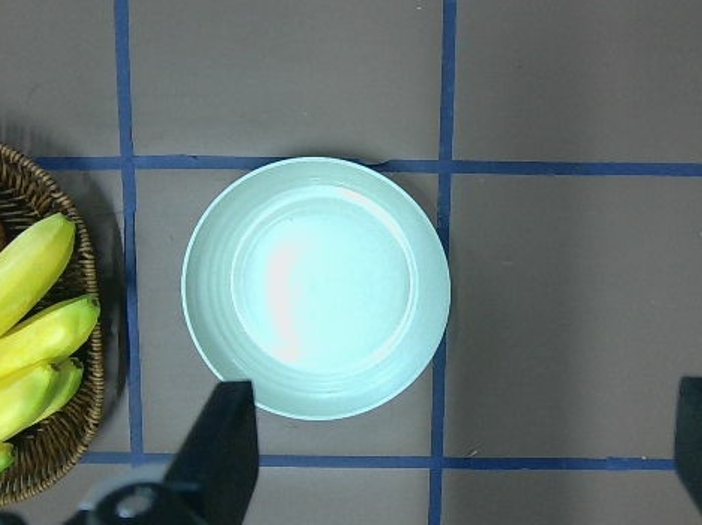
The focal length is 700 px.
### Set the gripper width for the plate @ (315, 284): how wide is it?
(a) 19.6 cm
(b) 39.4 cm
a

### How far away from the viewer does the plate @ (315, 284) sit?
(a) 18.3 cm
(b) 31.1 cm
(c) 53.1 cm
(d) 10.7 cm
c

